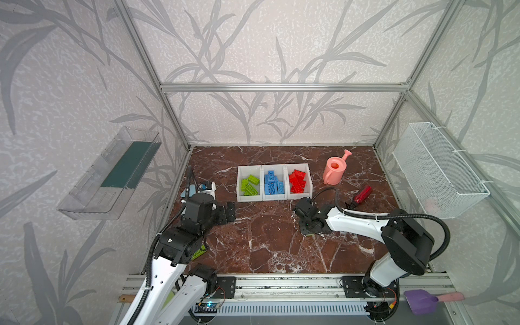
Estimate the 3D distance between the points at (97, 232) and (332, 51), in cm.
111.0
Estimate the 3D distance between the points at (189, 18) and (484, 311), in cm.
144.8
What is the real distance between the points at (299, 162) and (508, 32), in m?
0.88
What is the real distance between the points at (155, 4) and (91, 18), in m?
0.22
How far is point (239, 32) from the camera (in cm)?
80.6
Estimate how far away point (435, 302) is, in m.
0.71
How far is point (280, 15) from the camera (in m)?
0.76
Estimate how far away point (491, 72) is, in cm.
62.5
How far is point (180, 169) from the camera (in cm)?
117.9
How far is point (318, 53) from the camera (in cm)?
86.4
